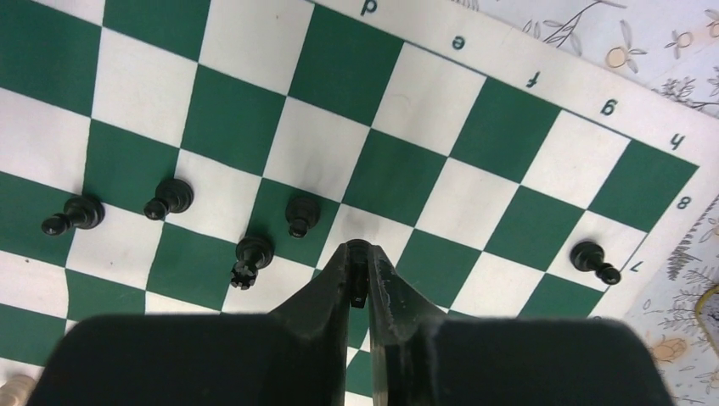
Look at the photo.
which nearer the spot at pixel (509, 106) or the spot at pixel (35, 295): the spot at pixel (509, 106)
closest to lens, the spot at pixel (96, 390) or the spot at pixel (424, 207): the spot at pixel (96, 390)
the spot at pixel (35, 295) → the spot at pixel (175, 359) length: 213 mm
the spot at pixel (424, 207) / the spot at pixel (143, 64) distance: 132 mm
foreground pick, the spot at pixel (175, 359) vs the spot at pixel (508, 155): the spot at pixel (175, 359)
